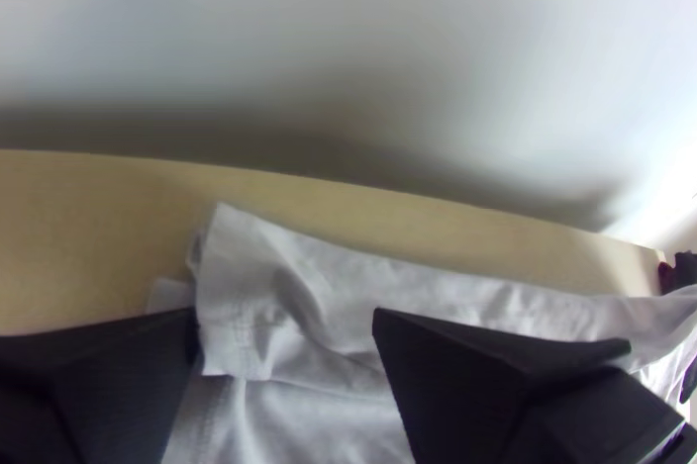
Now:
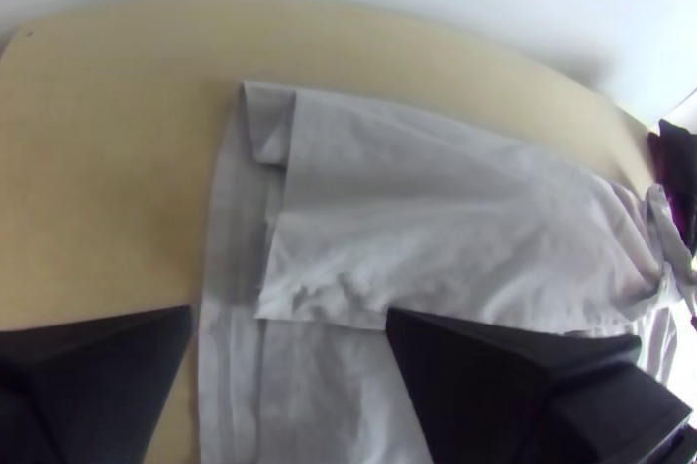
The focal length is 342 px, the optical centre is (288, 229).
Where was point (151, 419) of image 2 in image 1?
on the gripper
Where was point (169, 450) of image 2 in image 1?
out of view
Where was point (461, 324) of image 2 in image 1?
on the gripper
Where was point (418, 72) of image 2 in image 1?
hidden
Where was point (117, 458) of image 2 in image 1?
on the gripper
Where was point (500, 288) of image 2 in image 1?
out of view
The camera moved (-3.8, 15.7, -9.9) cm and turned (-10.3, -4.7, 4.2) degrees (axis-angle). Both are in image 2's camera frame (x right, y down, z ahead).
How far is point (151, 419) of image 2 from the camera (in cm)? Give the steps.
Match in image 1: it moves with the camera, so can't triangulate
Estimated depth ≈ 7.7 cm
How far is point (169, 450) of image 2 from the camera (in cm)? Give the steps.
Match in image 1: out of view, so can't triangulate
Estimated depth ≈ 14.5 cm
